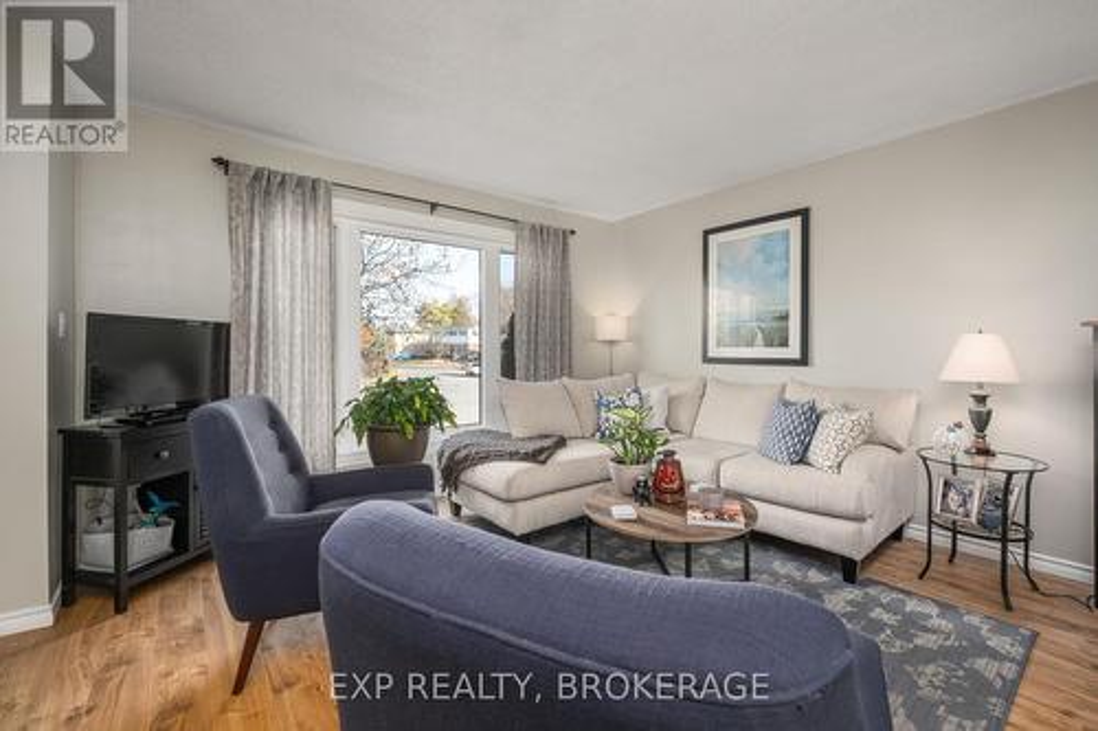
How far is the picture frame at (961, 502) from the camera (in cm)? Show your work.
Opposite edges: (959, 474), (951, 521)
Real size ≈ 23.3 cm
Apparent size = √((959 - 951)² + (521 - 474)²) = 48 px
Focal length ≈ 480 px
Depth = focal length · real size / apparent size = 480 · 23.3 / 48 = 233.0 cm
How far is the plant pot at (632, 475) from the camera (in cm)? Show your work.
Opposite edges: (609, 468), (651, 468)
Real size ≈ 21.2 cm
Apparent size = 651 - 609 = 42 px
Depth = focal length · real size / apparent size = 480 · 21.2 / 42 = 242.3 cm
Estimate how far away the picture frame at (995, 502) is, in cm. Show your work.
Opposite edges: (996, 477), (996, 532)
Real size ≈ 26.1 cm
Apparent size = 532 - 477 = 55 px
Depth = focal length · real size / apparent size = 480 · 26.1 / 55 = 227.8 cm
